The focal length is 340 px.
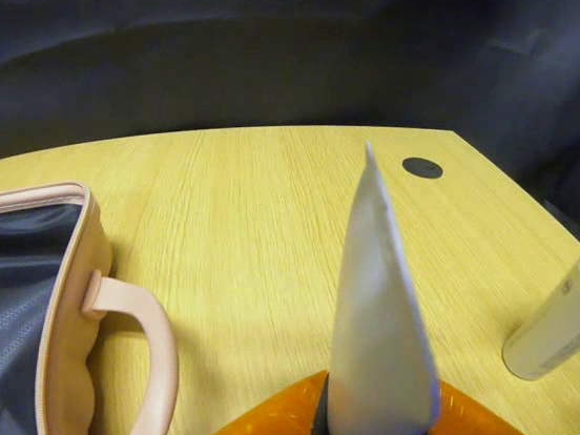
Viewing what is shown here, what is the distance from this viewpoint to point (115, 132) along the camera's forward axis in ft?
1.40

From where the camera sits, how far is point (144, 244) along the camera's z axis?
27.6cm

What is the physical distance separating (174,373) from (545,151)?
29.14 inches

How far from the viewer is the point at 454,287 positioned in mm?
235

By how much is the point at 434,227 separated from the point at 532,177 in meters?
0.47

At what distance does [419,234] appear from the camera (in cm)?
28.6

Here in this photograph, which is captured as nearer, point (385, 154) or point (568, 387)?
point (568, 387)

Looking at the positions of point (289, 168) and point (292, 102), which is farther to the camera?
point (292, 102)

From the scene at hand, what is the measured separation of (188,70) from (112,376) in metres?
0.39

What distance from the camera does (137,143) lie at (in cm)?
42.8

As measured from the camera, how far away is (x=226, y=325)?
0.699ft

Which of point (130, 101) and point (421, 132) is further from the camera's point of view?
point (421, 132)

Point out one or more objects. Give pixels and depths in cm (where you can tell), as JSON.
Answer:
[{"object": "white tube", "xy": [378, 323]}, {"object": "pink suitcase", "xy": [69, 323]}, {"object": "wooden table", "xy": [251, 219], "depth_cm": 30.4}]

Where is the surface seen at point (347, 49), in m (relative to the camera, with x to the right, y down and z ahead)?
(0.062, -0.259, 0.396)

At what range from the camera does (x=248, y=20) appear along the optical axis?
0.35 metres

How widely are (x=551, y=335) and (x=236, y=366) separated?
0.624 feet

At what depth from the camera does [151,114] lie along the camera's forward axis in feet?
1.38

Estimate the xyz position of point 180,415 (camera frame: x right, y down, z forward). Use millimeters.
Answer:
(-75, 128, 158)
